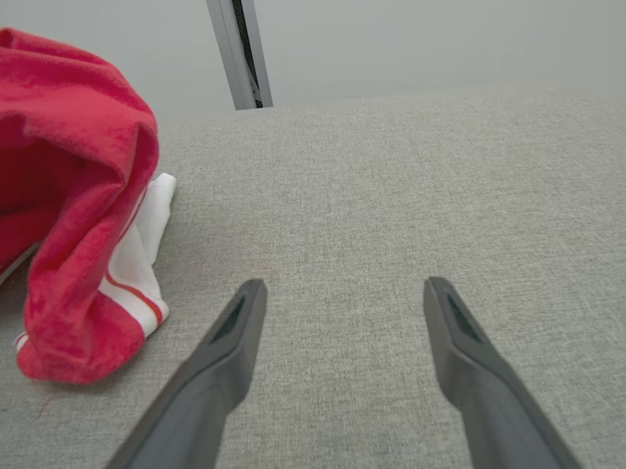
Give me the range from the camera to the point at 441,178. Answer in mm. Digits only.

245

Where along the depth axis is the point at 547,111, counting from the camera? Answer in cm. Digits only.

31.5

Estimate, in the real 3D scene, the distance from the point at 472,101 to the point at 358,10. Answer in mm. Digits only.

311

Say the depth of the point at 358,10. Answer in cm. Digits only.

56.1

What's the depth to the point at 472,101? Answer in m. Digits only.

0.345

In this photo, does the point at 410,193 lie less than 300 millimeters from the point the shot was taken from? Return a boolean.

True

